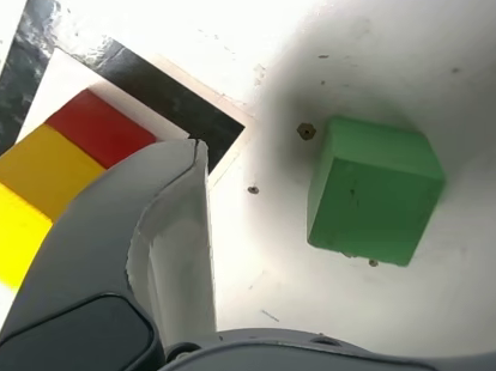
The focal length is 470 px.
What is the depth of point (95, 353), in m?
0.066
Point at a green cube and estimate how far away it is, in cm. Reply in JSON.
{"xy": [379, 176], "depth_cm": 16.2}
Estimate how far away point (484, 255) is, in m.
0.216
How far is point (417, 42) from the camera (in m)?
0.175
